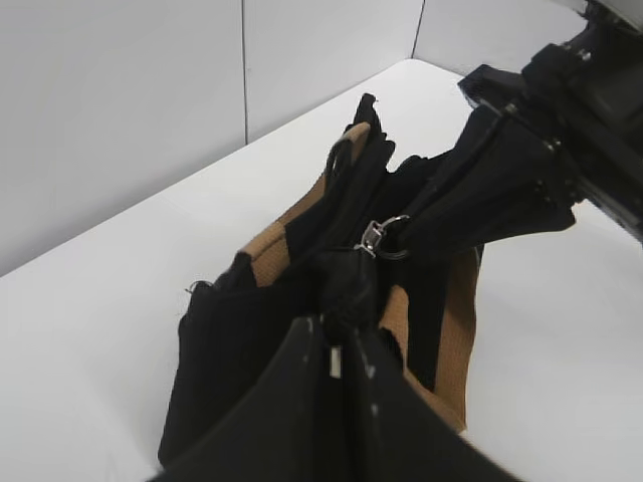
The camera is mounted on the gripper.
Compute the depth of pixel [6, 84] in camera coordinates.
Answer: 38.0 centimetres
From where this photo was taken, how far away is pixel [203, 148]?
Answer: 59.0 centimetres
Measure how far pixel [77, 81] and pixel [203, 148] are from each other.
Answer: 18.1 centimetres
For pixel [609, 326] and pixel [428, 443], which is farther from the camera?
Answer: pixel [609, 326]
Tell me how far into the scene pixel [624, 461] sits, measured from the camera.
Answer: 38.4 centimetres
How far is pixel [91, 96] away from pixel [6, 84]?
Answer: 7.2 centimetres
